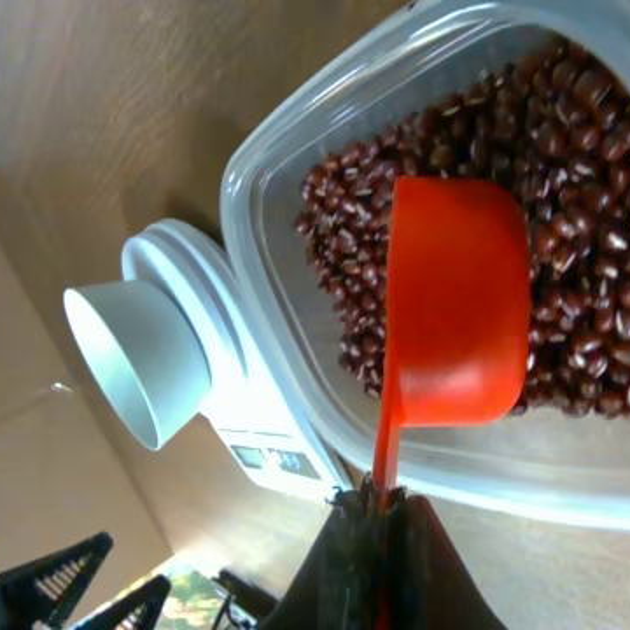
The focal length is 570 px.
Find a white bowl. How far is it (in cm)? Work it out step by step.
Position in the image: (132, 331)
Endpoints: (106, 284), (182, 426)
Size in pixels = sqrt((182 - 106)^2 + (426 - 284)^2) = 161 px
Real size: about 10.1 cm
Distance = focal length * real size / size in pixels = 570 * 10.1 / 161 = 35.8 cm
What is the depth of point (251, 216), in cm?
18.8
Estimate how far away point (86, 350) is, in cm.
41.1
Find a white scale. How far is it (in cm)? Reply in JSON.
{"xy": [175, 259], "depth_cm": 34.9}
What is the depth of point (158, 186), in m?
0.41
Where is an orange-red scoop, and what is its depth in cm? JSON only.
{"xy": [459, 287], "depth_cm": 11.8}
